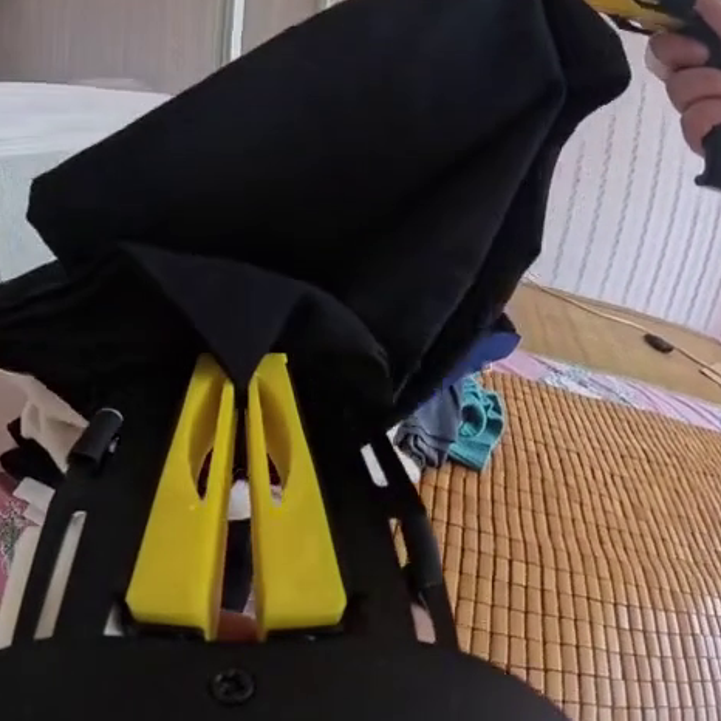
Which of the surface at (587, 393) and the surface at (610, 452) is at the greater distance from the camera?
the surface at (587, 393)
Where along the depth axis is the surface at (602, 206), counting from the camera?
roughly 2.19 metres
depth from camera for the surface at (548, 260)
roughly 2.37 metres
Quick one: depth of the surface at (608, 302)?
roughly 2.38 metres
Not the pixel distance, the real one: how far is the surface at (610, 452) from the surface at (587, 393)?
roughly 0.31 metres
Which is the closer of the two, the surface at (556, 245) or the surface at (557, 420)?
the surface at (557, 420)
